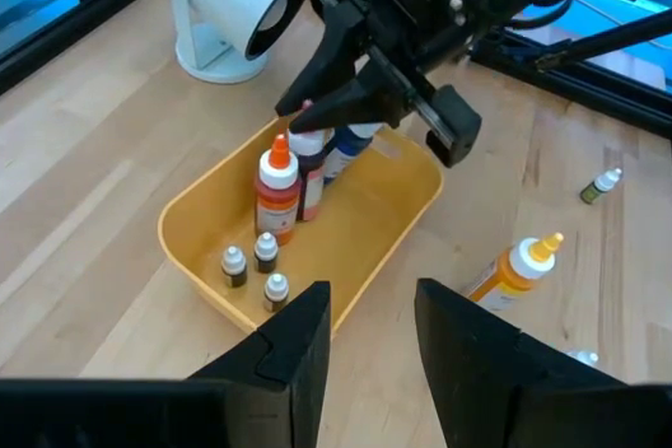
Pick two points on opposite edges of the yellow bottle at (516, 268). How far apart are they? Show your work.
Actual size ≈ 3.1 cm
Opposite edges: (502, 253), (533, 285)
Size in pixels = √((533 − 502)² + (285 − 253)²) = 45 px
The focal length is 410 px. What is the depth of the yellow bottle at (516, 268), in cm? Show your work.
Distance from the camera = focal length × actual size / size in pixels = 410 × 3.1 / 45 = 28.2 cm
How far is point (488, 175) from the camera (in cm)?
45.9
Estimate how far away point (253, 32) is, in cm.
38.1
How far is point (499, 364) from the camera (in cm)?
6.3
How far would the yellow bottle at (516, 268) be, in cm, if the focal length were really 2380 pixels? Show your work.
Distance from the camera = focal length × actual size / size in pixels = 2380 × 3.1 / 45 = 164.0 cm
